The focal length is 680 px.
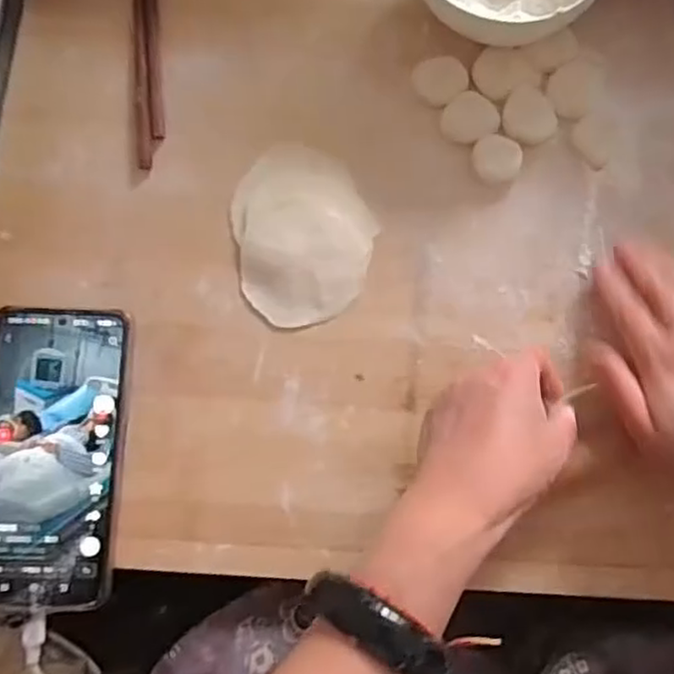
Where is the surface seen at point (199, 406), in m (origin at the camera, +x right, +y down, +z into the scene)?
(-0.076, 0.040, 0.419)

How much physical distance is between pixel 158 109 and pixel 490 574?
350mm

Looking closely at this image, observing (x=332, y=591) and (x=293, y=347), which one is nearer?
(x=332, y=591)

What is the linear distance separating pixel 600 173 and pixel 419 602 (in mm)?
286

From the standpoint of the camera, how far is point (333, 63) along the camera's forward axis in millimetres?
441

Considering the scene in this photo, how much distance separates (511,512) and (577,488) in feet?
0.368

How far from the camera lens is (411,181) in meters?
0.422

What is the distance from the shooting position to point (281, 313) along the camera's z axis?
0.419 metres

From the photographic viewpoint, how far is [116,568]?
411 mm

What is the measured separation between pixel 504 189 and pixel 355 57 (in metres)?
0.130

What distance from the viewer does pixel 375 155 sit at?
1.395ft

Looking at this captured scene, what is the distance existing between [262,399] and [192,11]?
257 millimetres

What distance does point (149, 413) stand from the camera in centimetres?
41.9

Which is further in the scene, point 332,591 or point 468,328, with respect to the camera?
point 468,328

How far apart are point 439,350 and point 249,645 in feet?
0.663

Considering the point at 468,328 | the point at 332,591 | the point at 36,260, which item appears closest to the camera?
the point at 332,591

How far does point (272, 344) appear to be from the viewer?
1.377 ft

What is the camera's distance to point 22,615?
407mm

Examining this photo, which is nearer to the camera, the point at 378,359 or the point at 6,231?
the point at 378,359

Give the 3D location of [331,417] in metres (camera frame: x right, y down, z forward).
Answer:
(0.000, 0.047, 0.412)

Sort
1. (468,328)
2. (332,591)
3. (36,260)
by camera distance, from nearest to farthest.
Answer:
(332,591), (468,328), (36,260)

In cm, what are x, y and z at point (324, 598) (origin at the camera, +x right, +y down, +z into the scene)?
(-0.3, 10.8, 29.0)

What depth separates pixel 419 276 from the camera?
41.5 centimetres
